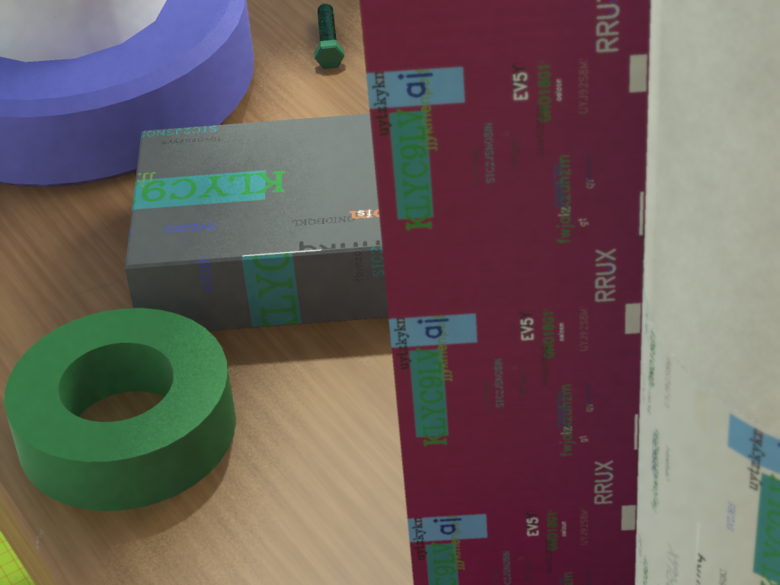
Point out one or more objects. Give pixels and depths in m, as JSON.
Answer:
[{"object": "box", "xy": [258, 223], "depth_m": 0.541}]

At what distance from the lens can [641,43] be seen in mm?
335

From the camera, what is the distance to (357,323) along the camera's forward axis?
0.546 metres

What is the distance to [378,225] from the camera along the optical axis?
1.760 ft

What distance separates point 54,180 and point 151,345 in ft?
0.360

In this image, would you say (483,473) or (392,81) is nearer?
(392,81)

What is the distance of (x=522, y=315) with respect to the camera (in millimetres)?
378

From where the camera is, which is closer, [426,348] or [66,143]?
[426,348]

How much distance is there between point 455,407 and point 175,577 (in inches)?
4.62

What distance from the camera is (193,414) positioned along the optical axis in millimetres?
493

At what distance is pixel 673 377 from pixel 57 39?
349 mm

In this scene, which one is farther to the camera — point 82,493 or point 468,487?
point 82,493

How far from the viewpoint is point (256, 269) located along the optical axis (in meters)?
0.532

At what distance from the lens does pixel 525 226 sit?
0.363 metres

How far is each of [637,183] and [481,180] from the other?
3.0cm

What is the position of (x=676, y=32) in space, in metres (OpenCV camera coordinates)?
(0.041, -0.037, 0.262)

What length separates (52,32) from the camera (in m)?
0.597

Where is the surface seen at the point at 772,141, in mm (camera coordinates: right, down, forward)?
(53, -21, 252)
